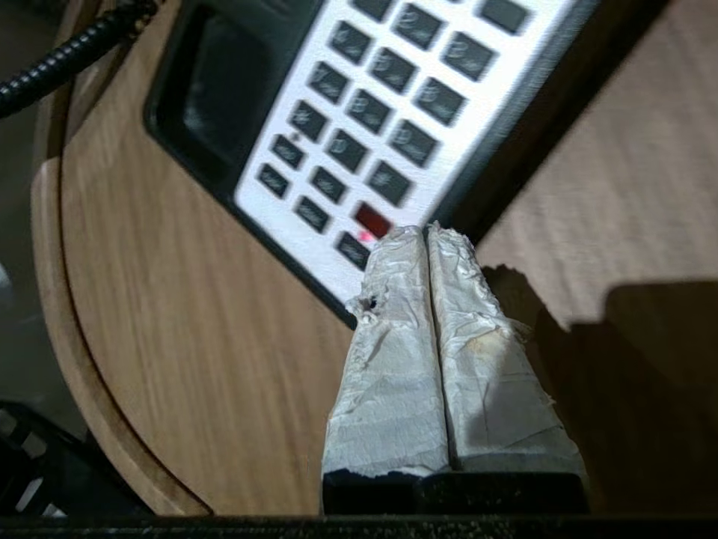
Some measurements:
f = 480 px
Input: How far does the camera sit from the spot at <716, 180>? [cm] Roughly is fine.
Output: 14
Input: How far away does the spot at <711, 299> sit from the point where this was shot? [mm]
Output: 145
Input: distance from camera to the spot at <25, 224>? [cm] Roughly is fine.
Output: 49
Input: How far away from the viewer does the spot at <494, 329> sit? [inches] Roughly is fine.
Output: 3
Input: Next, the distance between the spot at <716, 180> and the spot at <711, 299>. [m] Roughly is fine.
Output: 0.04
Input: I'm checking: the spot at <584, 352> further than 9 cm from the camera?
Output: Yep.
